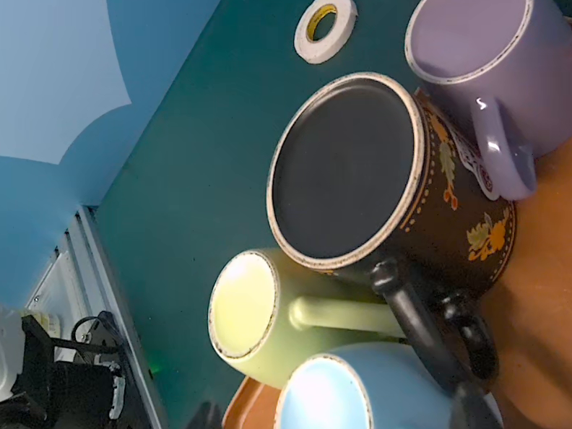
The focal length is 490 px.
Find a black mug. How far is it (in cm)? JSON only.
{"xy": [391, 213], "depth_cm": 22.4}
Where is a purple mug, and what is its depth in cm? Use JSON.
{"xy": [492, 50], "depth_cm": 25.2}
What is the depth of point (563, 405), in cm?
24.7
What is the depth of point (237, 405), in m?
0.382
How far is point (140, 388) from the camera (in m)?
0.472
